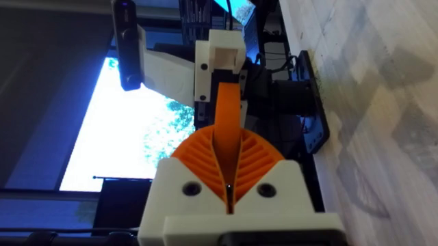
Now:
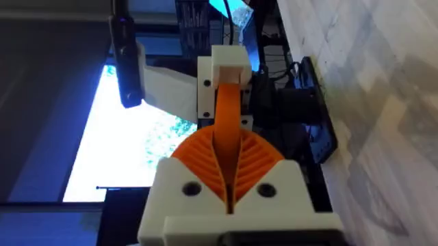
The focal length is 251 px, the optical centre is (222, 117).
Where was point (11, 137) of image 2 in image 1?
[10, 124]
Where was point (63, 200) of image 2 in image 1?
[60, 189]
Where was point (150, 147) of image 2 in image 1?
[149, 142]
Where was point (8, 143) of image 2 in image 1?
[7, 131]
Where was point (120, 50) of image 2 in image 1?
[122, 33]
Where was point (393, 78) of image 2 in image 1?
[382, 69]
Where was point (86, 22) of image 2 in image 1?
[89, 13]
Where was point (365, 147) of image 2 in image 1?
[355, 136]
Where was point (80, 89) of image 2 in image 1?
[80, 80]
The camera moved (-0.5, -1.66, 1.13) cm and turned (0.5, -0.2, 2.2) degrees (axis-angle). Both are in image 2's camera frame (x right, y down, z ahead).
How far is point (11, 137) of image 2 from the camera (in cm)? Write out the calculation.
In image 1: (10, 124)
Lens distortion: small
Corrected for the turn = (10, 124) rotated by (-0.5, 0.2, -2.2) degrees = (12, 134)
Shift in y = 134 - 137 = -3 px, too small to triangulate
Depth by eye ≈ 219.7 cm
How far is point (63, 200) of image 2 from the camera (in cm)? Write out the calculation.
In image 1: (60, 189)
Lens distortion: small
Corrected for the turn = (60, 189) rotated by (-0.5, 0.2, -2.2) degrees = (64, 197)
Shift in y = 197 - 200 = -3 px, too small to triangulate
Depth by eye ≈ 196.8 cm
